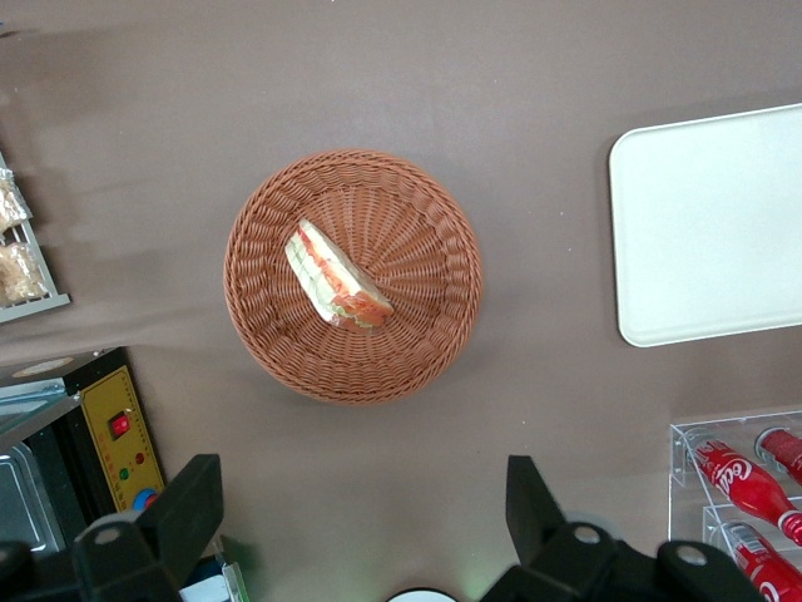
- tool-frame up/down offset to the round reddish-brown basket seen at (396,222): up by 8.2 cm
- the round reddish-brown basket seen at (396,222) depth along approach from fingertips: 43.5 cm
